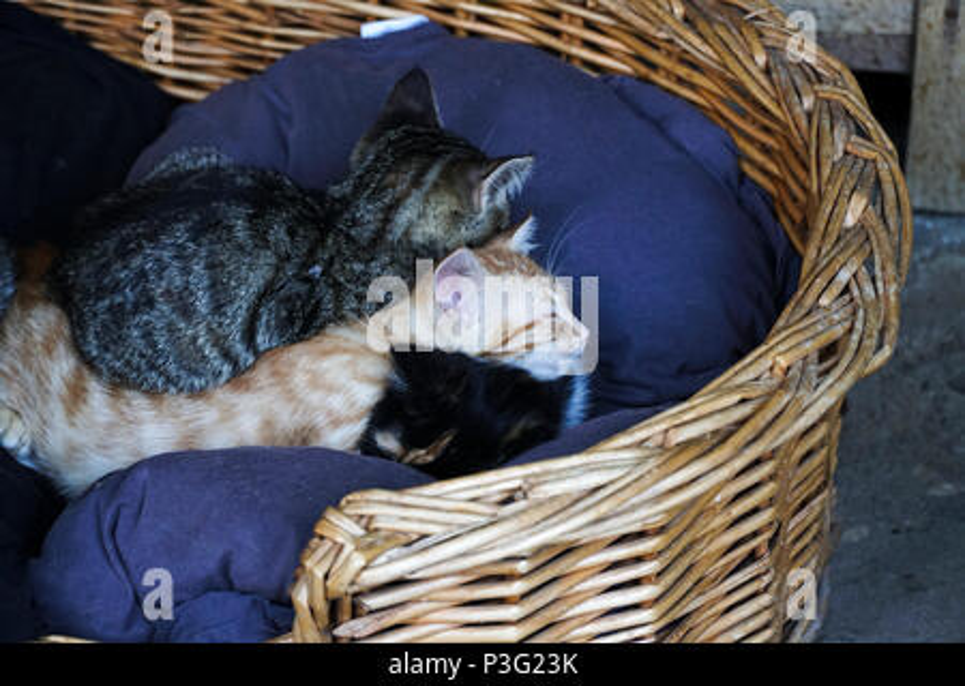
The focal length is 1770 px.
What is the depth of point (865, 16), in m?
1.279
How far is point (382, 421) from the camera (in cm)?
91.8
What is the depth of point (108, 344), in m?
0.960
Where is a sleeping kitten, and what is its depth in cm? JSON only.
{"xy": [271, 249], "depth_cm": 97.6}
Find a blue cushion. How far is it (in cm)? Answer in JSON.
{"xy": [582, 185], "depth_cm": 101.4}
